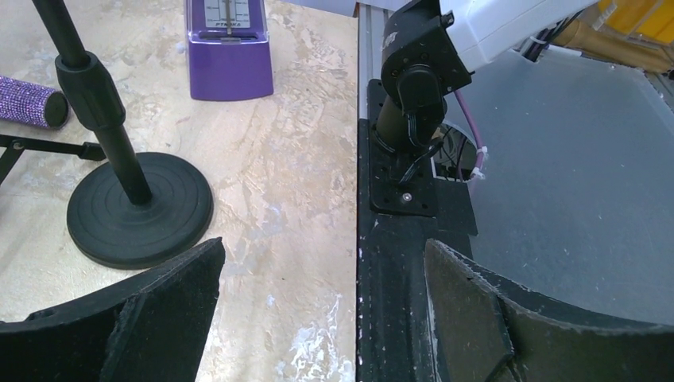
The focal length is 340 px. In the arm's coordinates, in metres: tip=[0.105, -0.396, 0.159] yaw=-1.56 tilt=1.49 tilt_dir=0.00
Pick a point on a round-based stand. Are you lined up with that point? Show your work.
Round-based stand: at (129, 236)
Going straight down, the gripper lands at: (298, 337)
Error right in the picture ≈ -0.138 m
Error up in the picture ≈ 0.062 m
Picture right, in the arm's axes = (cos(yaw), sin(yaw)) = (cos(-1.56), sin(-1.56)) = (0.011, -1.000)
Picture up, in the arm's axes = (-sin(yaw), cos(yaw)) = (1.000, 0.011)
Move = error right × picture right + error up × picture up = -0.138 × (0.011, -1.000) + 0.062 × (1.000, 0.011) = (0.060, 0.139) m
Goal = tip + move = (0.105, -0.396) + (0.060, 0.139) = (0.165, -0.257) m
Distance to move = √(0.060² + 0.139²) = 0.151 m
Lined up (within 0.02 m)? 0.151 ≥ 0.02, so no
